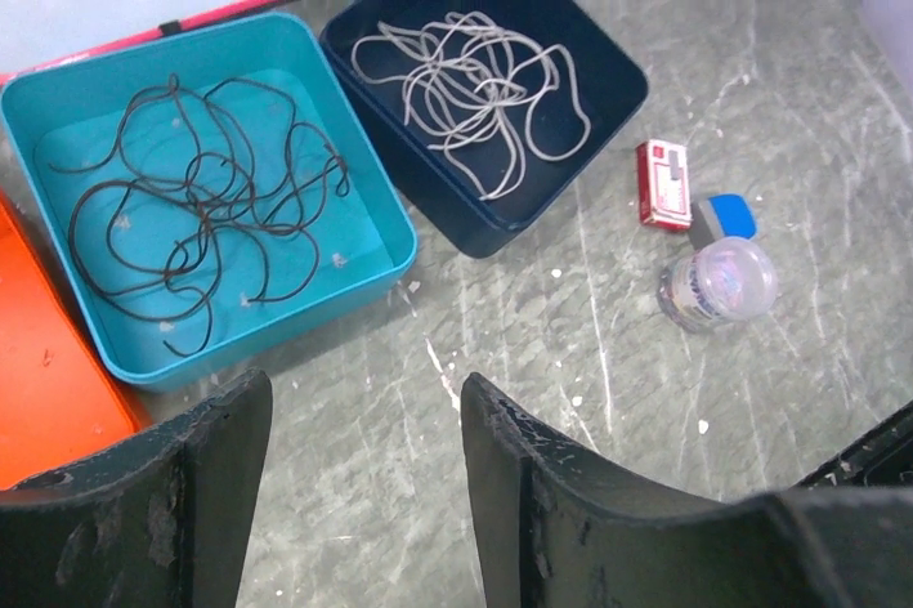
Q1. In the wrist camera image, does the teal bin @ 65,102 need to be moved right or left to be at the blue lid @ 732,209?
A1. right

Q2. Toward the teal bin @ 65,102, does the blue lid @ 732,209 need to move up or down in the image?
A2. up

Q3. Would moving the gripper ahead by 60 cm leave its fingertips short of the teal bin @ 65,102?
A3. No

